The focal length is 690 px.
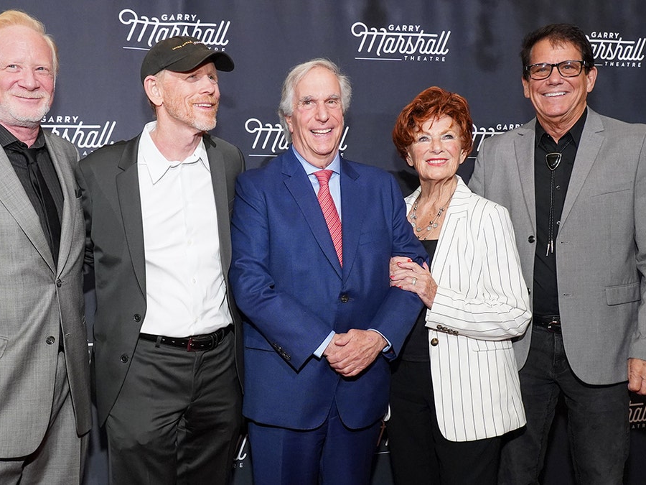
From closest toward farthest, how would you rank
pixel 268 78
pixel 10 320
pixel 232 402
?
pixel 10 320
pixel 232 402
pixel 268 78

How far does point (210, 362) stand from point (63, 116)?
1.46m

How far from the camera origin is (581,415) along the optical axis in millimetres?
2858

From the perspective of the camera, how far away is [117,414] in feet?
8.00

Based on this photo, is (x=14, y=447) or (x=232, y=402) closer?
(x=14, y=447)

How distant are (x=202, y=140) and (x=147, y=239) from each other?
1.59 ft

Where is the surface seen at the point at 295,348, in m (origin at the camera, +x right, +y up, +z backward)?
(-0.09, -0.36, -2.32)

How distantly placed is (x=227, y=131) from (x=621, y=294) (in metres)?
1.93

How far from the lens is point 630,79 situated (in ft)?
13.3

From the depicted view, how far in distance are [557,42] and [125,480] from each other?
242 centimetres

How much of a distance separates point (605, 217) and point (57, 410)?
2.21 meters

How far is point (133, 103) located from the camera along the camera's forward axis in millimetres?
3245

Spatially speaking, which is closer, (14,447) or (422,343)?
(14,447)

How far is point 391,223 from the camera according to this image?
259 centimetres

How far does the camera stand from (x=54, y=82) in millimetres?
2394

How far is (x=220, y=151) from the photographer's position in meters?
2.70

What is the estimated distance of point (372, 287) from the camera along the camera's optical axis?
8.16 feet

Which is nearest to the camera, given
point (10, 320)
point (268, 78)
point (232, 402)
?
point (10, 320)

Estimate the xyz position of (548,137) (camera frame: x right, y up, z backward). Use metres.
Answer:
(0.95, 0.44, -2.96)

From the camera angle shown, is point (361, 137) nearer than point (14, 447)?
No

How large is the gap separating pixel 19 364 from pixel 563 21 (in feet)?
11.0

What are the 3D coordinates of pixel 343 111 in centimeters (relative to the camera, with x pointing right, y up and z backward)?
(8, 50, -264)

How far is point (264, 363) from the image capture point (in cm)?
244
